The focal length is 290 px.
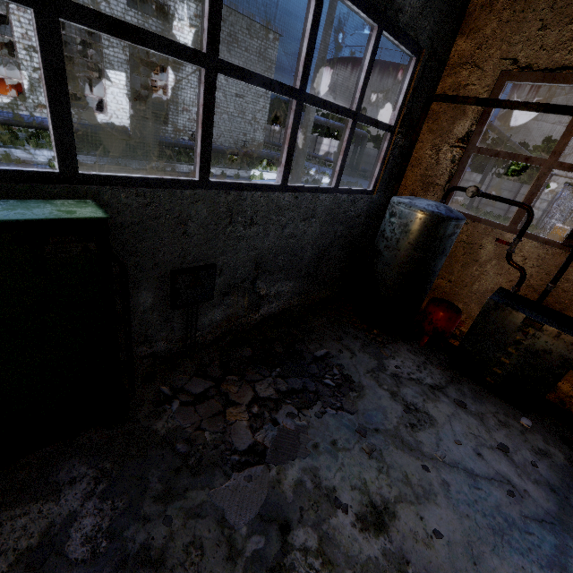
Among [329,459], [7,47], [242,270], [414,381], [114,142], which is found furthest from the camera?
[7,47]

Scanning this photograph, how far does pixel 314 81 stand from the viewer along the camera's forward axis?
1035cm

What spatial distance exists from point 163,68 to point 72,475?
31.4 meters

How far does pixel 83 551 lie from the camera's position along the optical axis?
242 cm

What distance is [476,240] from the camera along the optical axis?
5824mm

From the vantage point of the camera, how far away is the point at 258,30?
2530 cm

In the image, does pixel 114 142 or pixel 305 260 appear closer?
pixel 305 260

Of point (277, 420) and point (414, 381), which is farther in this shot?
point (414, 381)

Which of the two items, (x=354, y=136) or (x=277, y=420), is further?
(x=354, y=136)

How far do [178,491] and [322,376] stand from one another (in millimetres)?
2584

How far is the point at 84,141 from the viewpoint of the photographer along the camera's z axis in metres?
18.9

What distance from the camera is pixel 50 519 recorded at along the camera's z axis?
2.56m

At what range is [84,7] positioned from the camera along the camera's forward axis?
2.12 metres

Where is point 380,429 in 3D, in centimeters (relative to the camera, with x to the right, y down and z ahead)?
(134, 205, 411)

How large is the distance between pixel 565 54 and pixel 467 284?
397 centimetres

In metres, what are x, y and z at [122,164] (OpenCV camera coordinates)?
(-9.19, -6.84, 16.03)

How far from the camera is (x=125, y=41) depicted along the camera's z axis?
238 centimetres

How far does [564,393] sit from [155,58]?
33805mm

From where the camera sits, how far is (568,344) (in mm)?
4379

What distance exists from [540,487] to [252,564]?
3.91m

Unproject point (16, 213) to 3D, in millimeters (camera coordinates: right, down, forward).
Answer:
(-1973, -533, 2094)

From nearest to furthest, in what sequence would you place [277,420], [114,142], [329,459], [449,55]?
[329,459]
[277,420]
[449,55]
[114,142]

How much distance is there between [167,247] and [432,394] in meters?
4.85
